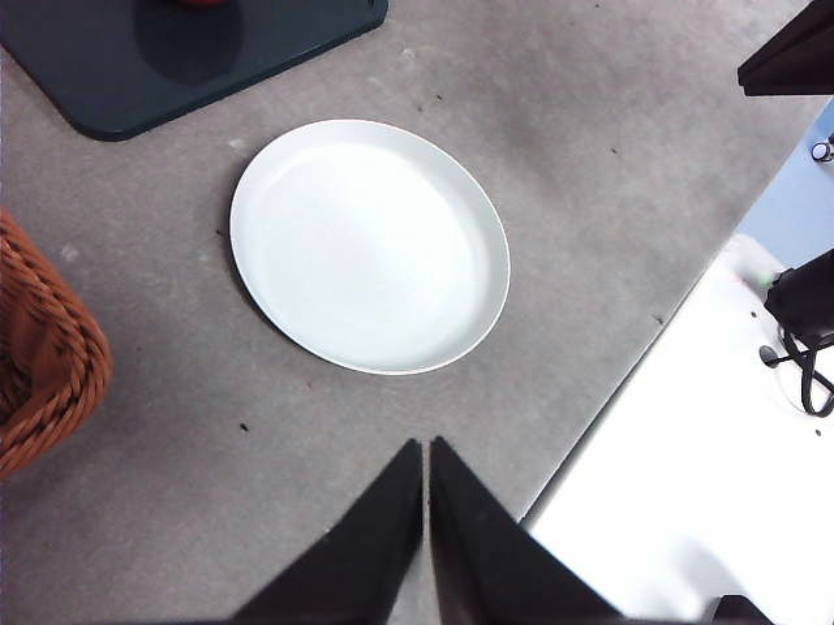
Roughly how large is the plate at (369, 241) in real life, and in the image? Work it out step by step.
Actual size ≈ 18.7 cm
Edge pixels: (240, 182), (499, 312)
Size in pixels = √((499 − 240)² + (312 − 182)²) = 290 px
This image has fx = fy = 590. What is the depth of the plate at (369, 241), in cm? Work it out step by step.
Depth = focal length × actual size ÷ size in pixels = 590 × 18.7 ÷ 290 = 38.0 cm
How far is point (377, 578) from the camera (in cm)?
7.4
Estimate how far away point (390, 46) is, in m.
0.481
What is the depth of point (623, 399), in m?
0.424
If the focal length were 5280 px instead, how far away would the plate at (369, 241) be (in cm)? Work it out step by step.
Depth = focal length × actual size ÷ size in pixels = 5280 × 18.7 ÷ 290 = 340.5 cm
